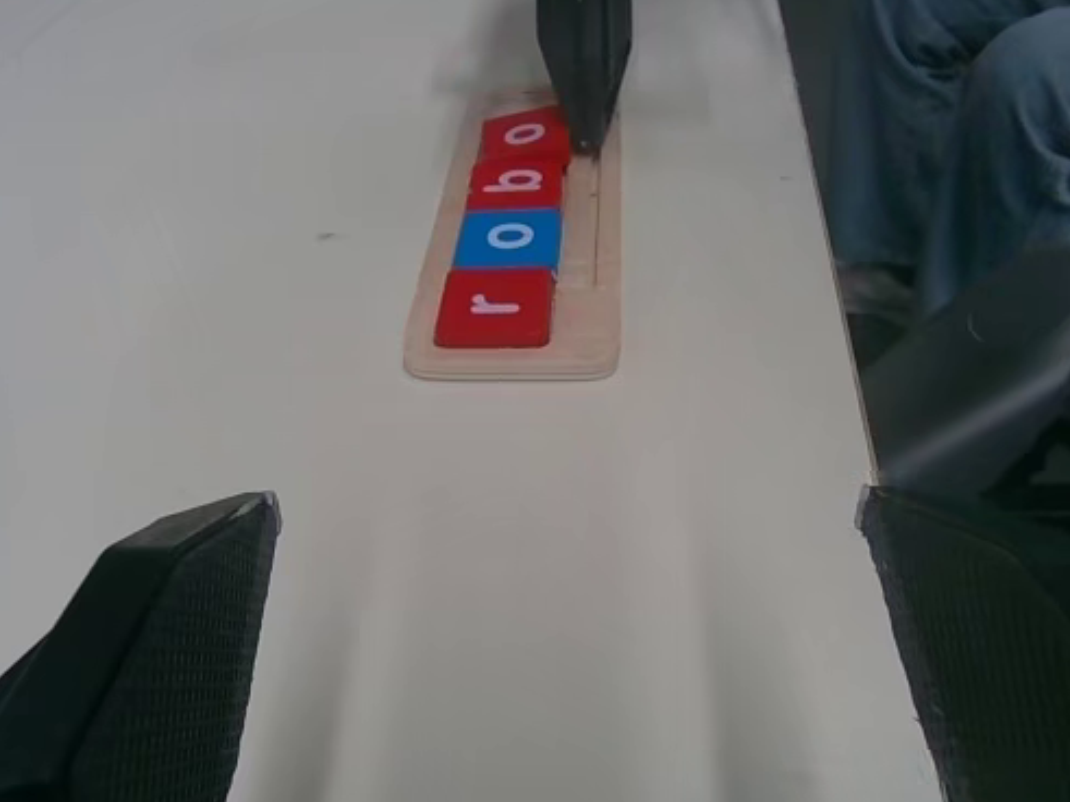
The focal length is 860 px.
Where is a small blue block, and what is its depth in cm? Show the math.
Position in the image: (495, 238)
Edges: (458, 238), (561, 238)
Size in pixels = 561 − 458 = 103 px
Real size ≈ 3.1 cm
Depth = focal length × real size / size in pixels = 860 × 3.1 / 103 = 25.9 cm
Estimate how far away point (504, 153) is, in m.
0.289
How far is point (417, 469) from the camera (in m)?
0.201
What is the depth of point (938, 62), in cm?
91.7
